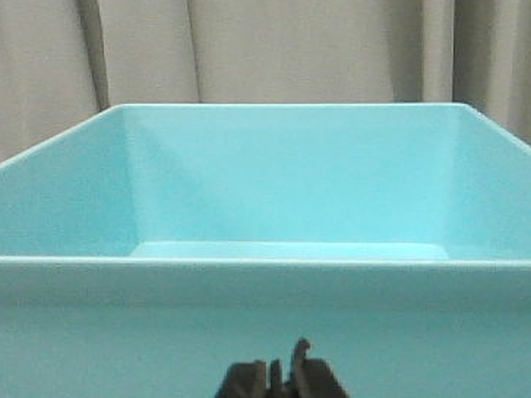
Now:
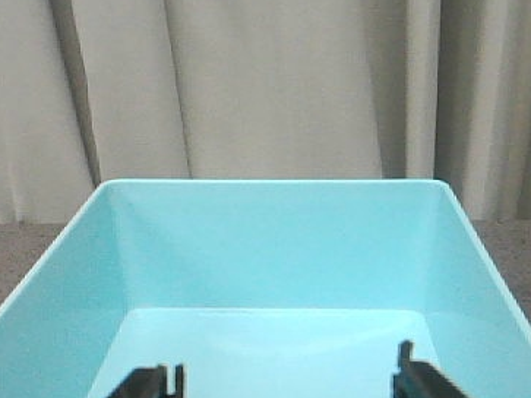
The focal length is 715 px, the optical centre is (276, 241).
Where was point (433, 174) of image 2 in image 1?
hidden
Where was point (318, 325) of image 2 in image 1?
[335, 256]
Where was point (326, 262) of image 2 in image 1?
[344, 192]
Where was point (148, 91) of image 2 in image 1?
[164, 48]
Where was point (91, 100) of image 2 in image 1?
[107, 56]
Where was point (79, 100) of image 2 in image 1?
[95, 59]
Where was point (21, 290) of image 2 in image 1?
[31, 153]
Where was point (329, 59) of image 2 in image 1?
[346, 16]
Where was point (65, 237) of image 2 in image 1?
[77, 131]
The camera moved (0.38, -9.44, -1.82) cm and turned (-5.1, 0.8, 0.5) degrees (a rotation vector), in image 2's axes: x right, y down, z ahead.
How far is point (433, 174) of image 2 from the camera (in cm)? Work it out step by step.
Match in image 1: hidden, so can't triangulate
Estimated depth: about 70.5 cm
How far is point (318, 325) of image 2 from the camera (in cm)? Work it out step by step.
Match in image 1: (335, 256)
Lens distortion: small
With the camera's turn undone = (335, 256) rotated by (5.1, -0.8, -0.5) degrees = (325, 192)
Parallax in y = 192 - 325 = -133 px
Pixels from centre = 192 - 241 = -49 px
Depth = (focal length * move down - pixels from centre * move ahead) / parallax = (715 * (-9.44) - (-49) * (-1.82)) / (-133) = (-6749.6 - 89.18) / (-133) = -6838.78 / (-133) = 51.4 cm
